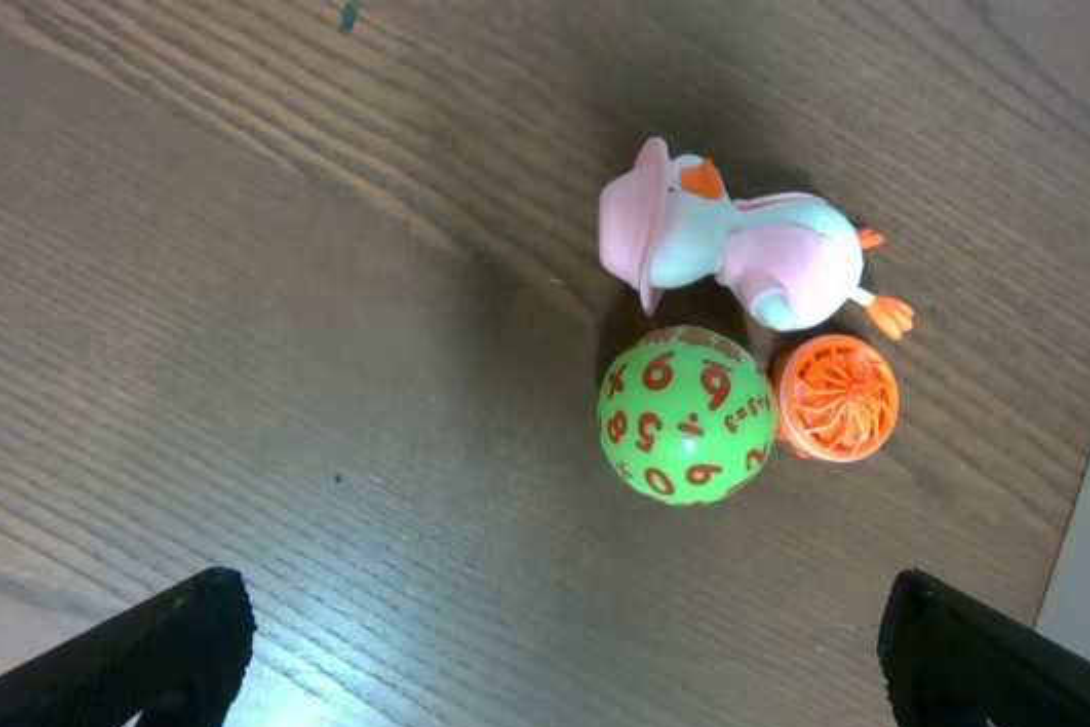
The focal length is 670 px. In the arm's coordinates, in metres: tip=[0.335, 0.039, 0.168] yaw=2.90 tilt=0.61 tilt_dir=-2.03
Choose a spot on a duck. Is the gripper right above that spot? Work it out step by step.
Duck: at (776, 245)
Where the gripper would land: (484, 512)
Offset right in the picture ≈ 0.104 m
Offset up in the picture ≈ 0.102 m
Picture right, in the arm's axes = (cos(yaw), sin(yaw)) = (cos(2.90), sin(2.90)) = (-0.971, 0.239)
Picture up, in the arm's axes = (-sin(yaw), cos(yaw)) = (-0.239, -0.971)
Move = offset right × picture right + offset up × picture up = 0.104 × (-0.971, 0.239) + 0.102 × (-0.239, -0.971) = (-0.125, -0.074) m
Target = tip + move = (0.335, 0.039) + (-0.125, -0.074) = (0.210, -0.035) m
Distance to move = √((-0.125)² + (-0.074)²) = 0.145 m
Lined up (within 0.02 m)? 0.145 ≥ 0.02, so no
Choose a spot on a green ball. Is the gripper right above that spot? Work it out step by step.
Green ball: at (688, 411)
Where the gripper would land: (484, 512)
Offset right in the picture ≈ 0.063 m
Offset up in the picture ≈ 0.038 m
Picture right, in the arm's axes = (cos(yaw), sin(yaw)) = (cos(2.90), sin(2.90)) = (-0.971, 0.239)
Picture up, in the arm's axes = (-sin(yaw), cos(yaw)) = (-0.239, -0.971)
Move = offset right × picture right + offset up × picture up = 0.063 × (-0.971, 0.239) + 0.038 × (-0.239, -0.971) = (-0.070, -0.022) m
Target = tip + move = (0.335, 0.039) + (-0.070, -0.022) = (0.265, 0.017) m
Distance to move = √((-0.070)² + (-0.022)²) = 0.073 m
Lined up (within 0.02 m)? 0.073 ≥ 0.02, so no
